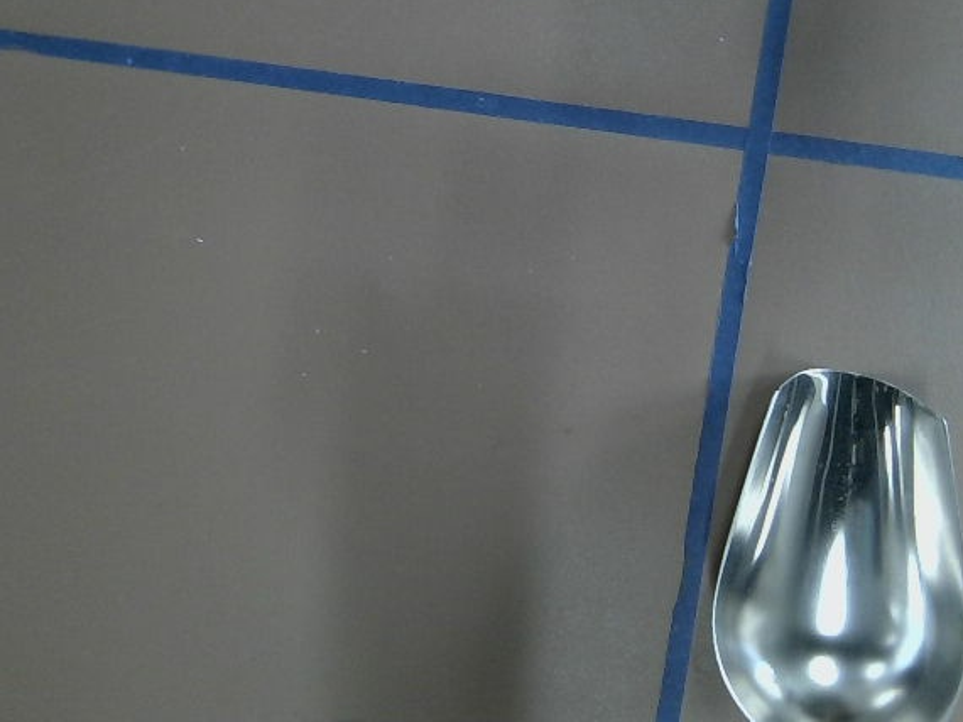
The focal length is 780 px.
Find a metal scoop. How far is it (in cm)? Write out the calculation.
Location: (845, 570)
Edges: (725, 545), (962, 545)
Size in the image = 962 - 725 = 237 px
Physical size: about 9.4 cm
Distance from the camera = focal length * physical size / size in the image = 780 * 9.4 / 237 = 30.9 cm
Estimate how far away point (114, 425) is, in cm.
35.6
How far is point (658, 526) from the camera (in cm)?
34.3
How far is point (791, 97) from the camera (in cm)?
34.0
